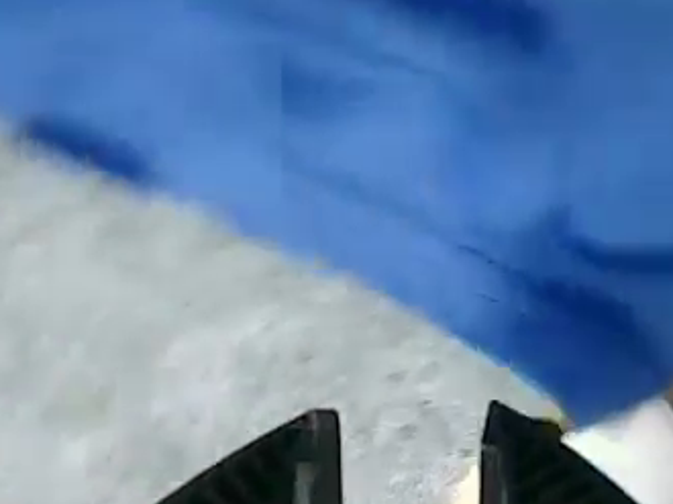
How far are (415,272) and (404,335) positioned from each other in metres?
0.02

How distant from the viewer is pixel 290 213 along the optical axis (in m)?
0.19

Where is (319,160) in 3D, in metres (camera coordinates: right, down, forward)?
(-0.003, -0.018, 0.181)

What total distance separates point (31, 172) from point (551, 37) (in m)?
0.10

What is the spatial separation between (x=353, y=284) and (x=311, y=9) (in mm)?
59

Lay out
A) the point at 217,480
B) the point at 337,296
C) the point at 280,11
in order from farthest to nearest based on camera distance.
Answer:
the point at 337,296, the point at 280,11, the point at 217,480

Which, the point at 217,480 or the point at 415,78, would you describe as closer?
the point at 217,480

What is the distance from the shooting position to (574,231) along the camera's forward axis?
189mm

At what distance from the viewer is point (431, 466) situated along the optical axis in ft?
0.73

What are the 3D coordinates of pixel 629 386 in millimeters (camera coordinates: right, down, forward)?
(61, 28, 191)

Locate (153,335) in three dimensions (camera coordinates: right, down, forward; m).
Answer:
(-0.039, 0.018, 0.201)

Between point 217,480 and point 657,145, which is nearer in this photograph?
point 217,480

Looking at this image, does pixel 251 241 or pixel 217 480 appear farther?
pixel 251 241

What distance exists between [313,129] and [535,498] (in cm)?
9.5

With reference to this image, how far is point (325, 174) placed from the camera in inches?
7.20

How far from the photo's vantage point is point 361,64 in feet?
0.57

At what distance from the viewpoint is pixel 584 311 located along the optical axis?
193 mm

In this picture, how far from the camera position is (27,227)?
0.19 m

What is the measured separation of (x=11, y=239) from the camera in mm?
188

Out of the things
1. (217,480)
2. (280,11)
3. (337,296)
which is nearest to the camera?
(217,480)

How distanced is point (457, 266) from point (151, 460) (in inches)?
3.33

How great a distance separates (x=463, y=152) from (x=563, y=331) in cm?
4.4

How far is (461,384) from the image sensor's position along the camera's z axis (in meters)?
0.21
